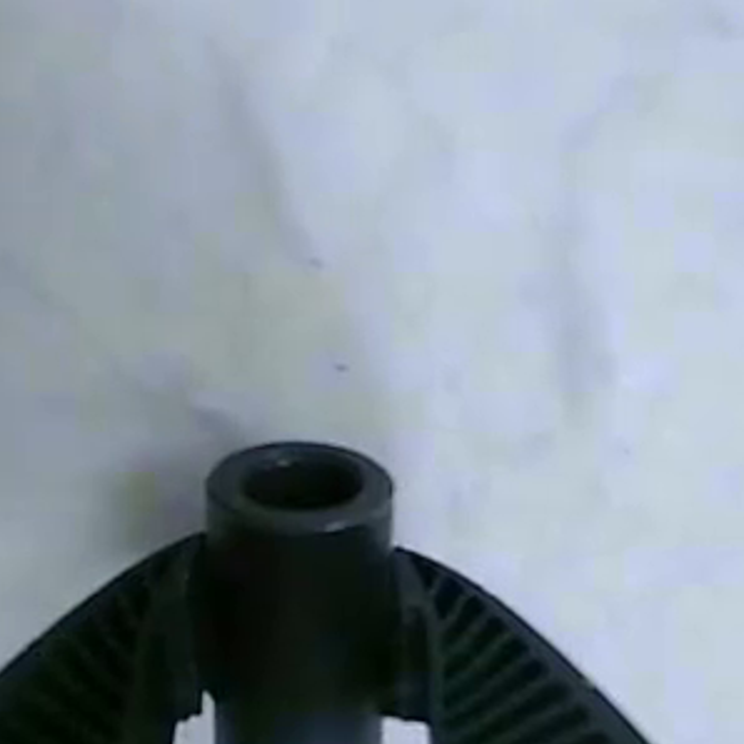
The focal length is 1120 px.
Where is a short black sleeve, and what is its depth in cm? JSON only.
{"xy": [298, 695], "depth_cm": 11.8}
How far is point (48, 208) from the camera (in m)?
0.120
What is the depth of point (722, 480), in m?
0.133
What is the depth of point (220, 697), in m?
0.124
